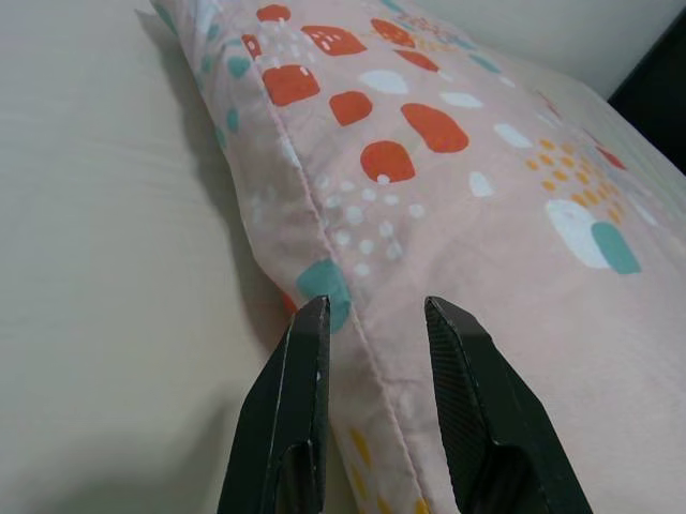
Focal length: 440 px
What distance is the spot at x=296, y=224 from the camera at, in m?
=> Relative to the camera, the spot at x=296, y=224 sits at a depth of 0.190 meters.
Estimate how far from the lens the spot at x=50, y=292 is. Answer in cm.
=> The spot at x=50, y=292 has a depth from the camera of 21.2 centimeters.
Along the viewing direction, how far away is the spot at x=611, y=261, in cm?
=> The z-distance from the camera to the spot at x=611, y=261 is 17.2 centimeters.
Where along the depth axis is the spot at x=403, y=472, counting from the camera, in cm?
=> The camera sees the spot at x=403, y=472 at a depth of 13.7 centimeters.
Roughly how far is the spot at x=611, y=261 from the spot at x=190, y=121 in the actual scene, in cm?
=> The 3D distance between the spot at x=611, y=261 and the spot at x=190, y=121 comes to 29.7 centimeters.
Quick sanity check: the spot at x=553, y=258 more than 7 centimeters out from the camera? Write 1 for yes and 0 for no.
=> 1
